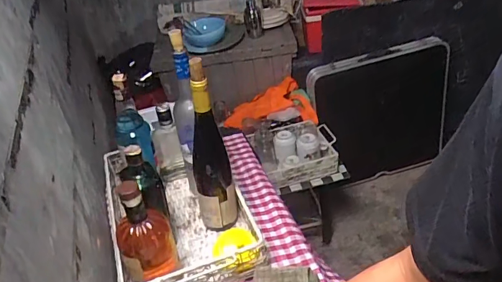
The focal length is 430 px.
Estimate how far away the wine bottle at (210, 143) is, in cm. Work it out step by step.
Opposite edges: (192, 58), (222, 230)
Real span ≈ 32.0 cm
Span in the image = √((222 − 192)² + (230 − 58)²) = 175 px
Distance from the camera = focal length × real span / span in the image = 430 × 32.0 / 175 = 78.6 cm
